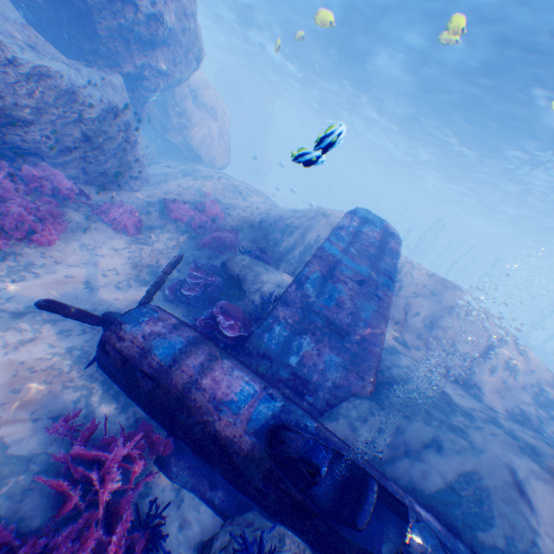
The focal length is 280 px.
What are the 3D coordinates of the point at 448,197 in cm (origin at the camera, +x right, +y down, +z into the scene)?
(2819, -1299, 4544)

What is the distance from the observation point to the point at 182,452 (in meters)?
4.39

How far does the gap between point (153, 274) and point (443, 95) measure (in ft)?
70.1

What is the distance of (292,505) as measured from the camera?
3.37 meters

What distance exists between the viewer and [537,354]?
31328 millimetres

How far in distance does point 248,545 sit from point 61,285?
19.9ft

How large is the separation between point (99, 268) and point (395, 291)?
8.56 metres

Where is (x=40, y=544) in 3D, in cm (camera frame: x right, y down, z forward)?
(-246, 279, 288)

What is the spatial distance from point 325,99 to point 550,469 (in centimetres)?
3635

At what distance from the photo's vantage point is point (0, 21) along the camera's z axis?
647cm

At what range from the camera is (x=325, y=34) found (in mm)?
18984

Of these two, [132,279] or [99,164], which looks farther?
[99,164]

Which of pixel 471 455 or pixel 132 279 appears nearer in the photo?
pixel 471 455

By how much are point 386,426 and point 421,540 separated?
183 centimetres

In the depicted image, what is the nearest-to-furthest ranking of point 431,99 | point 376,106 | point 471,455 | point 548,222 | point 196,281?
point 471,455, point 196,281, point 431,99, point 376,106, point 548,222

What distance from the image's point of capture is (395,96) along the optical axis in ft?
72.4

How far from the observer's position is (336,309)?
20.7 ft

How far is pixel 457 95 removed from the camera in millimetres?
17422

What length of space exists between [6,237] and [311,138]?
6680 centimetres

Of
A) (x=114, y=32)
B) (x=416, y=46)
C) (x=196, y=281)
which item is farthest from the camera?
(x=416, y=46)

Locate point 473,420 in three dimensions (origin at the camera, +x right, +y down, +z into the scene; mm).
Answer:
(3319, 2414, 4668)

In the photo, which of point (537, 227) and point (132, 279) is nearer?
point (132, 279)

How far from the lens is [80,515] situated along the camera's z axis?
3402mm
